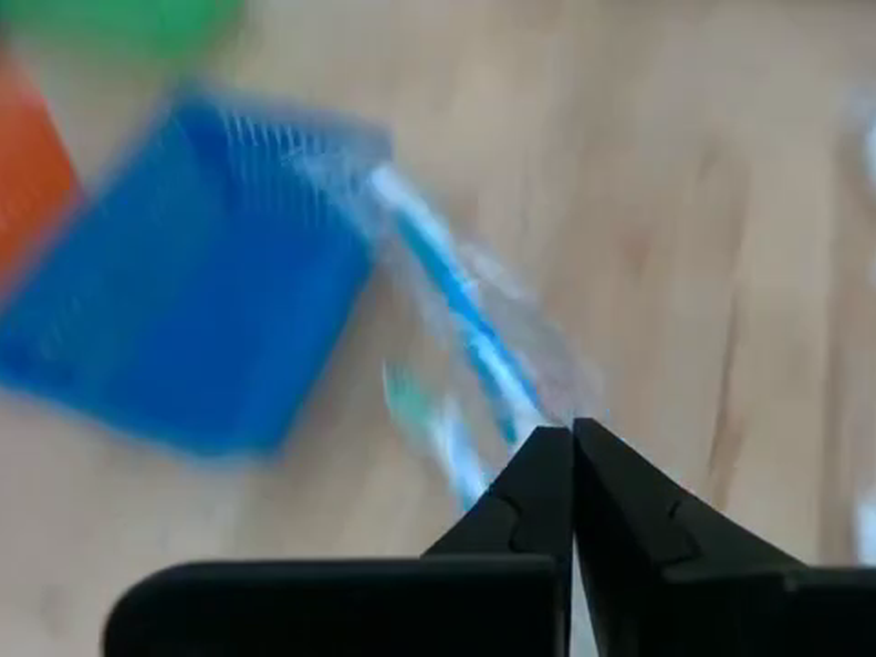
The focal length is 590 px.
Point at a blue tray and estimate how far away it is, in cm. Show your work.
Position in the image: (168, 325)
Edge pixels: (116, 425), (271, 109)
Apparent size = √((271 - 116)² + (425 - 109)²) = 352 px
Real size ≈ 15.3 cm
Distance = focal length · real size / apparent size = 590 · 15.3 / 352 = 25.6 cm
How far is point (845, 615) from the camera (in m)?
0.036
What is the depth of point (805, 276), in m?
0.300
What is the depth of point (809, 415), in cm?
26.5
